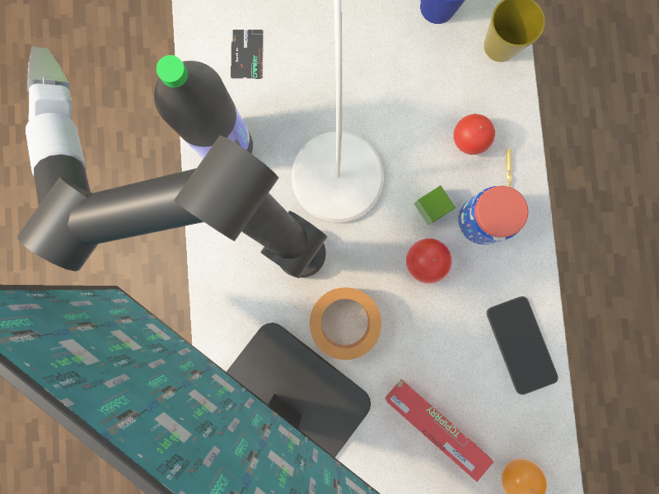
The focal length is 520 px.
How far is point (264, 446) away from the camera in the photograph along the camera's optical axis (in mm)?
562

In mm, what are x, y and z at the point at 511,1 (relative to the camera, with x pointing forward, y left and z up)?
(820, -285, 384)

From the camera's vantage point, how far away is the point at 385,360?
0.85m

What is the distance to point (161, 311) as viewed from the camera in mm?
1514

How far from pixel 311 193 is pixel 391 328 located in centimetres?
25.6

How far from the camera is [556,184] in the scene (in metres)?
1.54

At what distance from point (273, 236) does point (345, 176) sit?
1.138 ft

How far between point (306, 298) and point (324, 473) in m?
0.30

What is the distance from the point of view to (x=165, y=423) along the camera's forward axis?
45.0 centimetres

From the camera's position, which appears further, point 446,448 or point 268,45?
point 268,45

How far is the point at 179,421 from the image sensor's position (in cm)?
47.2

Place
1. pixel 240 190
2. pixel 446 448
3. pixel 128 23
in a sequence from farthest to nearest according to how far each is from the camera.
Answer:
pixel 128 23
pixel 446 448
pixel 240 190

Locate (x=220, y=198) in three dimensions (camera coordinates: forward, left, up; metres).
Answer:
(0.411, 0.086, 0.038)

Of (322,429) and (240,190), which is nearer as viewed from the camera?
(240,190)

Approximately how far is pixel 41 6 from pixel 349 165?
130.5 centimetres

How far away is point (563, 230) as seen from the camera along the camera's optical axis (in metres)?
1.53

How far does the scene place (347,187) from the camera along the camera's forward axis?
0.85m
